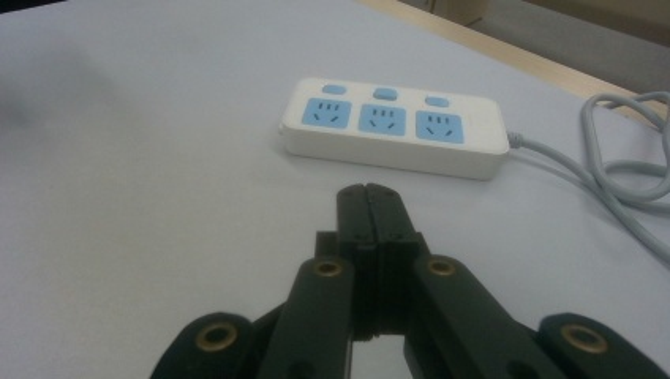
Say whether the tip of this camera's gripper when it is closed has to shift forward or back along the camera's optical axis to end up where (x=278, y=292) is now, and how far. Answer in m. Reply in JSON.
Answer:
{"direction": "forward", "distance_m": 0.086}

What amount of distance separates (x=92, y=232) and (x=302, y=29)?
0.32 m

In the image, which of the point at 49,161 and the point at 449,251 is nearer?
the point at 449,251

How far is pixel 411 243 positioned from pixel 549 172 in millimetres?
243

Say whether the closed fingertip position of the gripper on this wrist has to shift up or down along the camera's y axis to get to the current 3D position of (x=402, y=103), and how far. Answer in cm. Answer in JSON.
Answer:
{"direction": "up", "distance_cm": 7.5}

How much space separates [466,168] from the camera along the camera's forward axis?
0.827 feet

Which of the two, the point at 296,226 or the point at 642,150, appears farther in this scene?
the point at 642,150

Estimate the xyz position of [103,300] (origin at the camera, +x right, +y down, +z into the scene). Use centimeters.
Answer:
(-13.0, 6.3, 19.1)

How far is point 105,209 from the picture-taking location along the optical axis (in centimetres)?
23.3

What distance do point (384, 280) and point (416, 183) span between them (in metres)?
0.18

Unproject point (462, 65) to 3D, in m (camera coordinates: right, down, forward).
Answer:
(0.140, -0.136, 0.375)

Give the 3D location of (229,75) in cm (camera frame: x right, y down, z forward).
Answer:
(-10.6, -11.6, 34.8)

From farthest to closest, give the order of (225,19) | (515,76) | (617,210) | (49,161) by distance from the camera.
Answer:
(225,19)
(515,76)
(49,161)
(617,210)

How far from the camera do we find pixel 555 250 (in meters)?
0.22

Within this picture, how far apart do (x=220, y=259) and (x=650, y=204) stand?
29.7 centimetres

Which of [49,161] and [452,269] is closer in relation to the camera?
[452,269]

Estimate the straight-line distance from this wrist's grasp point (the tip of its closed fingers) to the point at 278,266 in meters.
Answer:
0.11

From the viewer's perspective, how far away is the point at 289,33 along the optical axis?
1.346 ft

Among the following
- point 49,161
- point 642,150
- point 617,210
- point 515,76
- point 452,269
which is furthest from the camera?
point 515,76

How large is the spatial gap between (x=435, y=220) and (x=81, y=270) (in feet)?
0.73

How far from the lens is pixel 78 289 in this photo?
0.20 metres

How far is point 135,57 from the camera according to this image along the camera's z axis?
364 mm

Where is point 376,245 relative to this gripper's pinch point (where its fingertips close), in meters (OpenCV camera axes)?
(0.001, 0.007, -0.031)

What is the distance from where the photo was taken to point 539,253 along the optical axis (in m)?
0.22

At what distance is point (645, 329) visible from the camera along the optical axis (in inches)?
7.49

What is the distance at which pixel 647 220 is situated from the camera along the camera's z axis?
240mm

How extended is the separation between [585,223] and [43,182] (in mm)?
387
